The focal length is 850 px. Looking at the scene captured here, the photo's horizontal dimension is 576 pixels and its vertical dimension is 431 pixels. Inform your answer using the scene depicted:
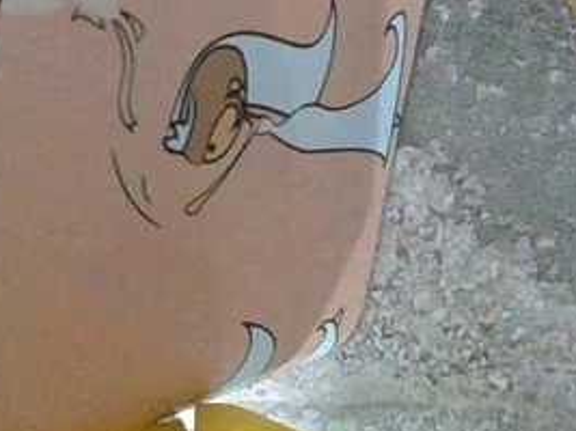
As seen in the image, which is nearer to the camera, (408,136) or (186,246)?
(186,246)

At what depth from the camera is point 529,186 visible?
96 mm

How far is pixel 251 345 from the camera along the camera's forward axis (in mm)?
99

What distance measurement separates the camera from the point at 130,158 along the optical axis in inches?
2.87

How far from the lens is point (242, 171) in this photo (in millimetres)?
86

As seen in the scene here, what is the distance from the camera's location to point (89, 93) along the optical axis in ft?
0.219

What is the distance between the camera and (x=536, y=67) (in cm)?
9.4

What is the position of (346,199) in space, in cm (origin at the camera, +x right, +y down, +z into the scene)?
(0.7, -0.2, 10.2)

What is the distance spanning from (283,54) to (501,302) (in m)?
0.039

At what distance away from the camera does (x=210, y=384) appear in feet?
0.315

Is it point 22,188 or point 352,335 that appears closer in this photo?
point 22,188

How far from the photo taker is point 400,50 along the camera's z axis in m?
0.098

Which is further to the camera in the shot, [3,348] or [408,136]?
[408,136]

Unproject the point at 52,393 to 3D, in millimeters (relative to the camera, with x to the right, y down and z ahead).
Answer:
(-21, 16, 75)

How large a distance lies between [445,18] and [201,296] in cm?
4.3

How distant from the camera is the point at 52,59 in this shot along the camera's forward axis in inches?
2.47

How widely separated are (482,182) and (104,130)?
0.158ft

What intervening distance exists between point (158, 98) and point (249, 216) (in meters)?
0.021

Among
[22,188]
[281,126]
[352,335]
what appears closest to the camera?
[22,188]

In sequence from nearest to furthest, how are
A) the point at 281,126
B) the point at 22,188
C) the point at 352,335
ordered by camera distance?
the point at 22,188 < the point at 281,126 < the point at 352,335

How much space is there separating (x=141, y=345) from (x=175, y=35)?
31mm

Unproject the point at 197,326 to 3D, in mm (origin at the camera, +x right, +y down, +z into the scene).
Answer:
(-10, 12, 89)
